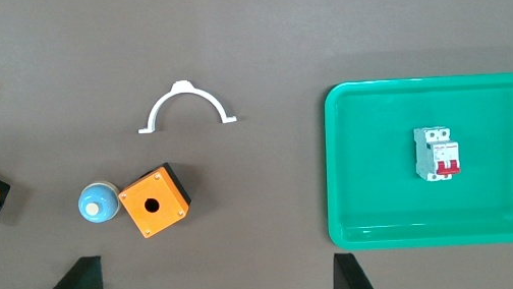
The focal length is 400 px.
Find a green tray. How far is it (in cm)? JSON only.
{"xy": [382, 206], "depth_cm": 63.3}
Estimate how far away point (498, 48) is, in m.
0.598
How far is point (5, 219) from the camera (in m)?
0.647
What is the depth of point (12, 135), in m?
0.628
